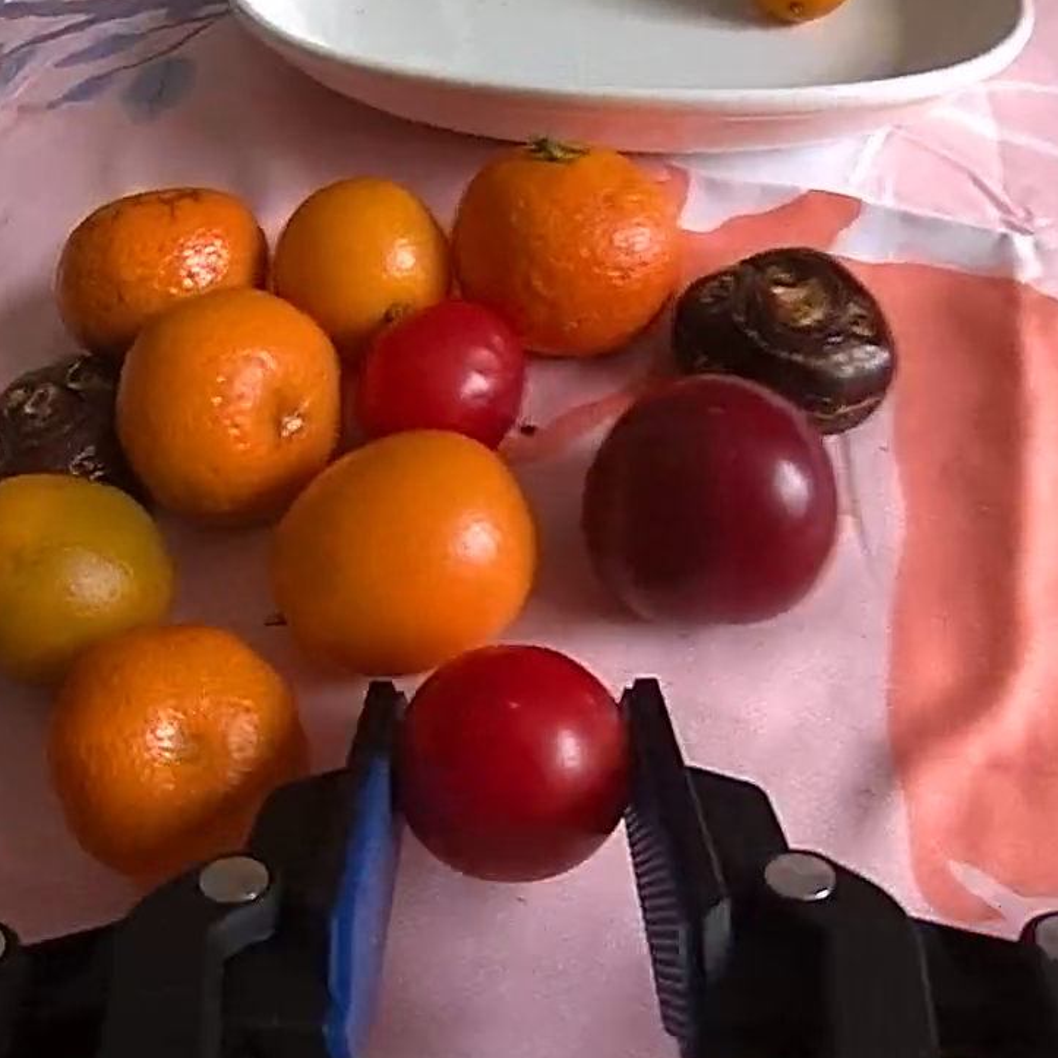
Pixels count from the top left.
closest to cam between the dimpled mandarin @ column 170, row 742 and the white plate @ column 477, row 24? The dimpled mandarin is closer to the camera.
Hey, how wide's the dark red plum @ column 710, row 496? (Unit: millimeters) 38 mm or so.
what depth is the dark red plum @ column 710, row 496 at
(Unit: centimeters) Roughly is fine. Estimated at 12 cm.
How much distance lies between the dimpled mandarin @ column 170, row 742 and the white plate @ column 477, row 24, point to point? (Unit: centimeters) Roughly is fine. About 23 cm apart.
